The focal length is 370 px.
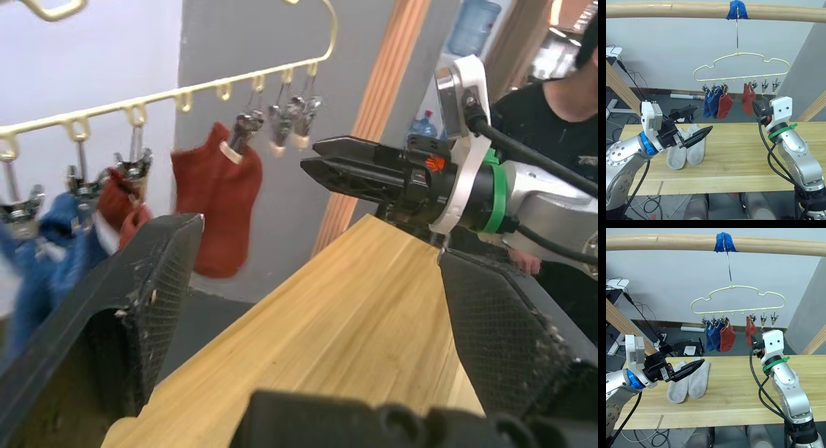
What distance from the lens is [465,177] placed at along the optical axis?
239 mm

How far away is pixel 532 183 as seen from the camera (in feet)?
0.794

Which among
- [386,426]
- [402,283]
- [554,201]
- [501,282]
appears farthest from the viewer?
[402,283]

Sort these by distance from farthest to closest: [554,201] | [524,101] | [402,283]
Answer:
[524,101] → [402,283] → [554,201]

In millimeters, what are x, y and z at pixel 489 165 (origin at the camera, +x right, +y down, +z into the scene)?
(130, -39, 248)

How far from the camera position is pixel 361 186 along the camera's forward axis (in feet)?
0.834

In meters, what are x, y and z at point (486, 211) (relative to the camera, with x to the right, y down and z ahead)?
(0.125, -0.007, 0.245)

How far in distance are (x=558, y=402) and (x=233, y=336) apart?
392mm

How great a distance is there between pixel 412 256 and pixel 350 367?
276 mm

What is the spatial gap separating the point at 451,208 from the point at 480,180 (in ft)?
0.088

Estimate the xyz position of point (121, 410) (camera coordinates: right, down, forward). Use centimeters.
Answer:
(-3.3, 3.5, 6.9)

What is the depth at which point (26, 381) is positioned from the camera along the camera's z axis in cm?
5.1

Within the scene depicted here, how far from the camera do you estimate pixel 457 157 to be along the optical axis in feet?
0.797

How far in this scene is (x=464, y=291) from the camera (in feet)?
0.303

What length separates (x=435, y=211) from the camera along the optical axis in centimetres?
25.0

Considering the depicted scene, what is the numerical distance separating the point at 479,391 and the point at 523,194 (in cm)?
20.2

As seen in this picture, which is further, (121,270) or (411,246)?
(411,246)

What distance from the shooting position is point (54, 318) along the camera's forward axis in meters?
0.059

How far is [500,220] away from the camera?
0.245 meters

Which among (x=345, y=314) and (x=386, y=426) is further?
(x=345, y=314)

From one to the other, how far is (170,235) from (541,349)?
74mm

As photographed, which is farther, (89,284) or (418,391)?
(418,391)

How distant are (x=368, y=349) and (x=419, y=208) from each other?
25.8cm
